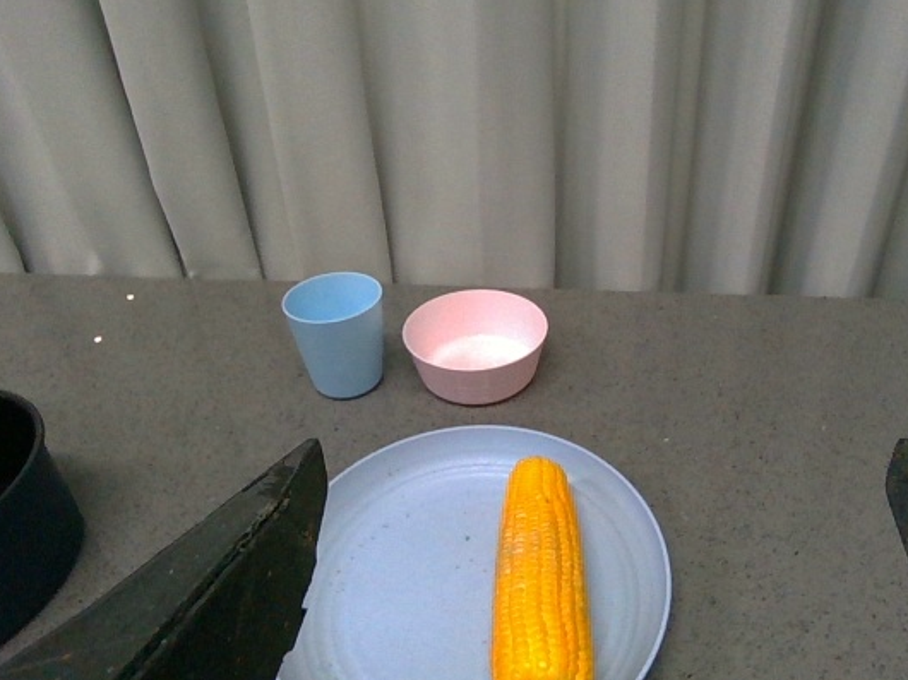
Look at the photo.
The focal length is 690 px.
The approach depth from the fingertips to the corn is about 16 cm.
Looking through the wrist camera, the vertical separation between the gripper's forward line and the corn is 23 cm down.
